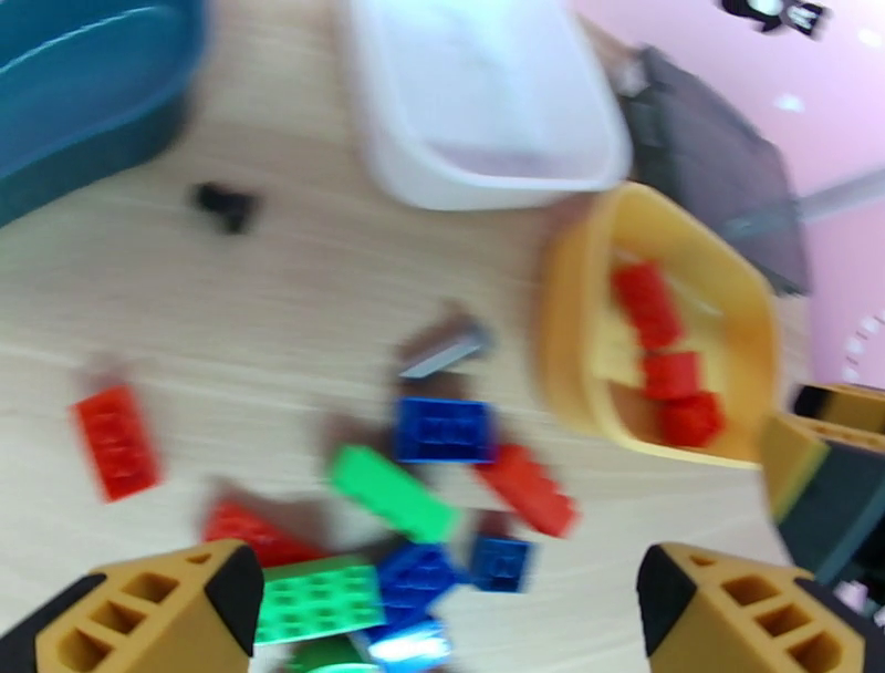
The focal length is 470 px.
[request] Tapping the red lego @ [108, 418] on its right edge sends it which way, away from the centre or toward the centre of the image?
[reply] away from the centre
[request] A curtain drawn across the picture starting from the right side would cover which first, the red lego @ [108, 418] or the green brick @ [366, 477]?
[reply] the green brick
